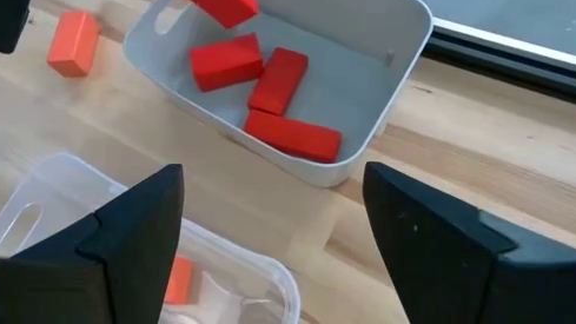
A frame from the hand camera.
Prompt: Camera-to-orange-red block located at (75,35) range, in centimeters?
Response: 38.6 centimetres

Prompt: Whats the length of the orange-red block located at (75,35)
In centimeters, please.
Response: 7.1 centimetres

